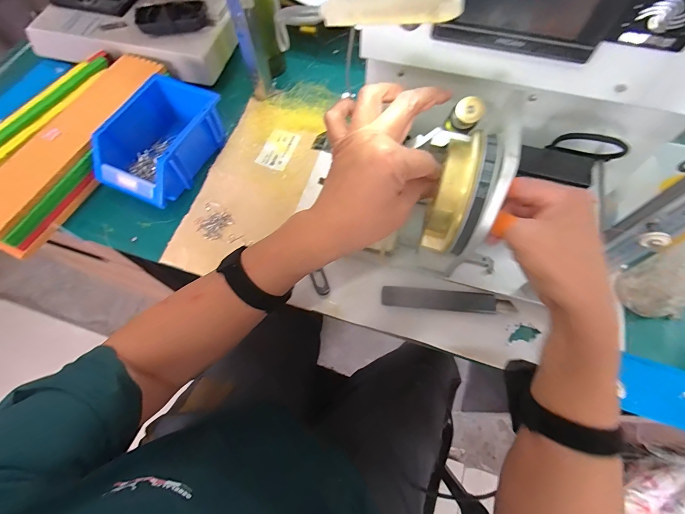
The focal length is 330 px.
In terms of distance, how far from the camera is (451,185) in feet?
0.941

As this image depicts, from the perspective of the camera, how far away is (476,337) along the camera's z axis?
1.375 feet

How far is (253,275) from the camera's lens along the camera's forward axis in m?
0.299

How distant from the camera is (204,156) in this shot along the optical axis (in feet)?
1.740

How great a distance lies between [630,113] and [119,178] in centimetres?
65.3

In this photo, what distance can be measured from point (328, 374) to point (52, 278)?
4.589 ft

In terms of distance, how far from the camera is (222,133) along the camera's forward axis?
537mm

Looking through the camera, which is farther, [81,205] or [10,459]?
[81,205]

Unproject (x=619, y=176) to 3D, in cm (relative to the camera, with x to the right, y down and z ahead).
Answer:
(35.7, -10.4, 43.0)

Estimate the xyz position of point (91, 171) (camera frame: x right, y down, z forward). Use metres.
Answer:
(-0.384, -0.131, 0.509)

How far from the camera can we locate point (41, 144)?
50.4 cm

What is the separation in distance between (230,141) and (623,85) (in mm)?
510

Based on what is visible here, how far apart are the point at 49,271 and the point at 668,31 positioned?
1.934 metres

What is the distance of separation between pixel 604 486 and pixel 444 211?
9.44 inches

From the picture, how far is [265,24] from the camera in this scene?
56.8cm

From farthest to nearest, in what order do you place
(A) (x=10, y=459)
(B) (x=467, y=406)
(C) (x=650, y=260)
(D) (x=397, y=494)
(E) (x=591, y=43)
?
(B) (x=467, y=406) > (D) (x=397, y=494) > (C) (x=650, y=260) > (E) (x=591, y=43) > (A) (x=10, y=459)

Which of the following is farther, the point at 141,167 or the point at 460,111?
the point at 141,167

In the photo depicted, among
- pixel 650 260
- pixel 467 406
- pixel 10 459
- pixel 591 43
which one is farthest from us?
pixel 467 406

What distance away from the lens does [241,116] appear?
0.583 meters

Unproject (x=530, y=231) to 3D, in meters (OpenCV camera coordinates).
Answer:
(0.154, -0.021, 0.273)

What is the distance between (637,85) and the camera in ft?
0.980

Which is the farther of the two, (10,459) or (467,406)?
(467,406)

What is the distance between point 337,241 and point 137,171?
16.39 inches
